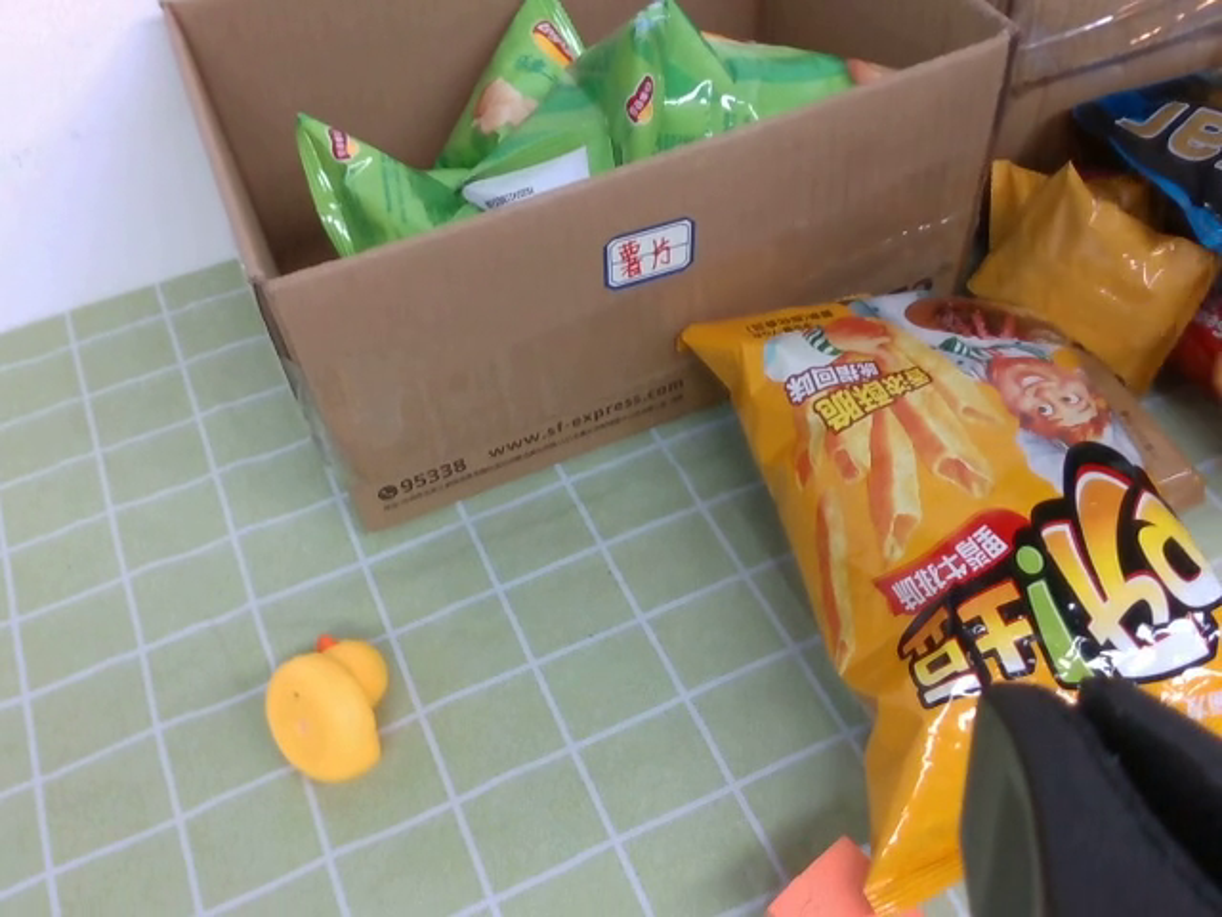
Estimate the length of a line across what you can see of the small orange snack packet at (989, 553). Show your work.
True span ~ 12.5 cm
Endpoints: (814, 612), (1160, 497)
Apparent span = sqrt((1160 - 814)**2 + (612 - 497)**2) = 365 px
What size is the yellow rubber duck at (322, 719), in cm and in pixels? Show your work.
True span ~ 5.3 cm
Endpoints: (316, 781), (332, 638)
Apparent span = sqrt((332 - 316)**2 + (781 - 638)**2) = 144 px
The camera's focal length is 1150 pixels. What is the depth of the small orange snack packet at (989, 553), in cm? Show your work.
Depth = focal length * true span / apparent span = 1150 * 12.5 / 365 = 39.4 cm
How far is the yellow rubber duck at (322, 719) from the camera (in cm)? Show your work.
Depth = focal length * true span / apparent span = 1150 * 5.3 / 144 = 42.3 cm
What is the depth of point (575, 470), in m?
0.528
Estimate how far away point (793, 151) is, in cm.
43.8
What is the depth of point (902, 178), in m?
0.476
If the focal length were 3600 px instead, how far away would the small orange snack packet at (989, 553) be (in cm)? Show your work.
Depth = focal length * true span / apparent span = 3600 * 12.5 / 365 = 123.3 cm
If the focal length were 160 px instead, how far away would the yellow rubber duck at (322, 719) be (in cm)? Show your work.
Depth = focal length * true span / apparent span = 160 * 5.3 / 144 = 5.9 cm
